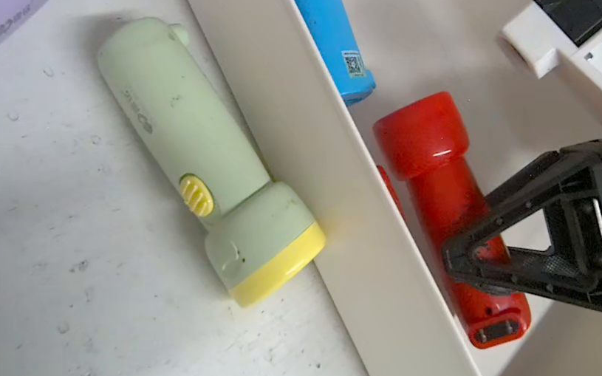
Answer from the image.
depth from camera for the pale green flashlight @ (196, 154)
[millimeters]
~203 mm.
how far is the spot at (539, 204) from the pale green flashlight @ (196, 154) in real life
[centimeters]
~15.2 cm.
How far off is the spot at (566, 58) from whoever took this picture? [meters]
~0.226 m.
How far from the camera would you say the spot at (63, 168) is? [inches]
~8.1 in.
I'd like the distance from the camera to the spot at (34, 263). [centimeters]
~19.1 cm.
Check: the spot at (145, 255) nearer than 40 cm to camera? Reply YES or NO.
YES.
